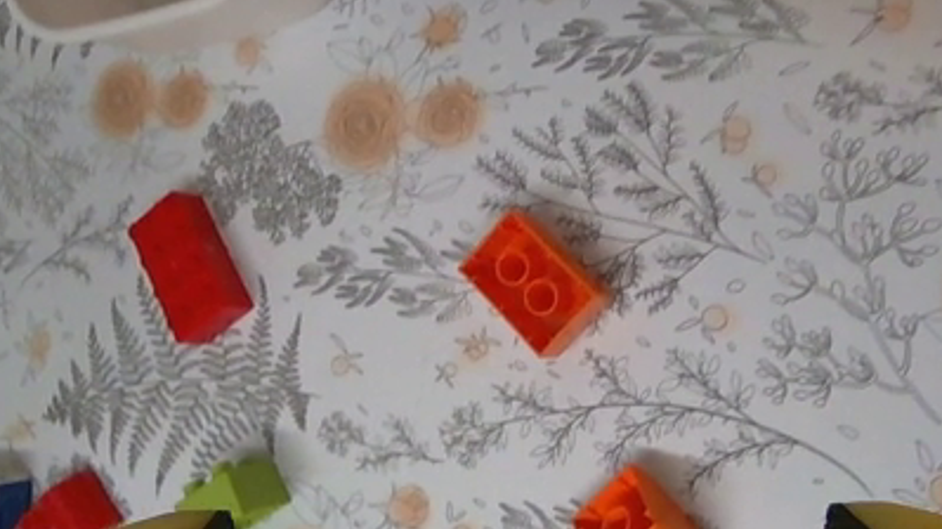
(1) Which side of the frame should the arm head for if it wants to avoid the red brick at (187, 265): right or left?
Solution: right
(2) Suppose the arm on whichever side of the frame is closer handles the red brick at (187, 265). Is that the left-side arm?
Solution: yes
